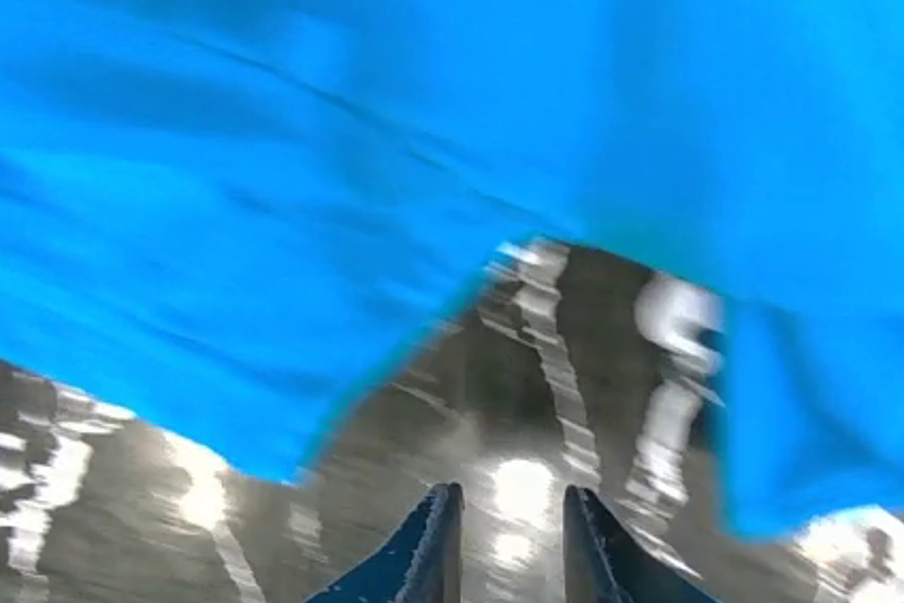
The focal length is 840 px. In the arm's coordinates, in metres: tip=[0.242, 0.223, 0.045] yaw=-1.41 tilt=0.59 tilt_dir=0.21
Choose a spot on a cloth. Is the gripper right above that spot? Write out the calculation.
Cloth: pixel (186, 143)
Going straight down, the gripper lands at: (517, 442)
Gap right in the image ≈ -0.063 m
Gap up in the image ≈ 0.064 m
Image right, in the arm's axes = (cos(yaw), sin(yaw)) = (cos(-1.41), sin(-1.41)) = (0.160, -0.987)
Image up, in the arm's axes = (-sin(yaw), cos(yaw)) = (0.987, 0.160)
Move = gap right × image right + gap up × image up = -0.063 × (0.160, -0.987) + 0.064 × (0.987, 0.160) = (0.053, 0.072) m
Target = tip + move = (0.242, 0.223) + (0.053, 0.072) = (0.295, 0.295) m
Length of the move = √(0.053² + 0.072²) = 0.089 m
Lined up (within 0.02 m)? 0.089 ≥ 0.02, so no
